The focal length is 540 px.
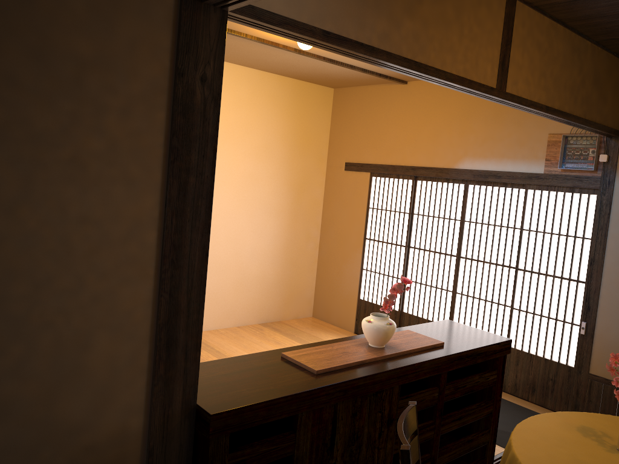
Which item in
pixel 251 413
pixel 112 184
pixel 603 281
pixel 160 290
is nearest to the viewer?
pixel 112 184

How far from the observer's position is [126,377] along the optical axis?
186 centimetres

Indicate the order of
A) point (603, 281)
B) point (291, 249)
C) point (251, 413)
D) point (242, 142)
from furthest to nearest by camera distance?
point (291, 249) → point (242, 142) → point (603, 281) → point (251, 413)

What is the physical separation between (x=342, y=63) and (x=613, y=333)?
11.4ft

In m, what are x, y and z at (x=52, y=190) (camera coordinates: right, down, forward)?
(-0.79, -0.08, 1.64)

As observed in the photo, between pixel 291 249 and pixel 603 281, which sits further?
pixel 291 249

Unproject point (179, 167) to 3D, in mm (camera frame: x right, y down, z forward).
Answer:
(-458, -174, 1883)

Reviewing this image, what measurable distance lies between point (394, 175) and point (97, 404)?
16.0 ft

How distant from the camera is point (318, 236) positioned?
7.17 m

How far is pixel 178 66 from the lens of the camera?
72.4 inches

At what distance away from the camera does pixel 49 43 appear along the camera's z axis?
1.58 m

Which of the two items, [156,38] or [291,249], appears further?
[291,249]

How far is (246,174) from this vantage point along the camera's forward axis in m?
6.31

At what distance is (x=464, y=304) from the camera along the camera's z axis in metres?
7.62

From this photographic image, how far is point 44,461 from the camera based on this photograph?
67.5 inches

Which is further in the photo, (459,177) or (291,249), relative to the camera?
(291,249)

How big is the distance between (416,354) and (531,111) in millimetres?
1834

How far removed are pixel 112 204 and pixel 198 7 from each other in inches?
29.2

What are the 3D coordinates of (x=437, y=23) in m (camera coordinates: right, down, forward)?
(0.65, -0.98, 2.73)

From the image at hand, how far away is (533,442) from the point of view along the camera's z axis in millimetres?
2599

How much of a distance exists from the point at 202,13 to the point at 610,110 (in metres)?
3.63

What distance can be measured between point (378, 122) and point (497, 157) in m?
1.66

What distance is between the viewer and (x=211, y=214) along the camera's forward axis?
1990mm
